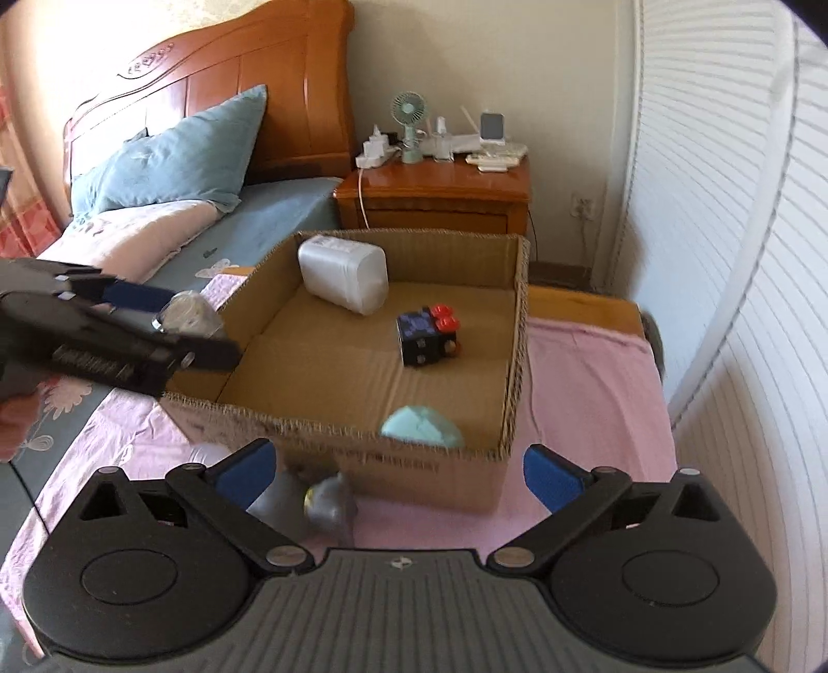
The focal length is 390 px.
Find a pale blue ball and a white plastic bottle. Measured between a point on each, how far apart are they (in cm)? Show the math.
Pale blue ball: pixel (422, 427), depth ≈ 24.7 cm
White plastic bottle: pixel (344, 279), depth ≈ 35.0 cm
Difference in the image plane ≈ 13.5 cm
Depth difference = 35.0 - 24.7 = 10.3 cm
Distance = √(difference in the image plane² + depth difference²) = √(13.5² + 10.3²) = 17.0 cm
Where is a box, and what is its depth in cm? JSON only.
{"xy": [520, 321], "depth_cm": 25.5}
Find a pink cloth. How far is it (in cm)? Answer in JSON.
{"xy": [585, 373], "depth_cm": 30.7}
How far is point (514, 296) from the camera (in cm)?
37.6
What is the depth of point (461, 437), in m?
0.248
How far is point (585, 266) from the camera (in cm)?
125.8
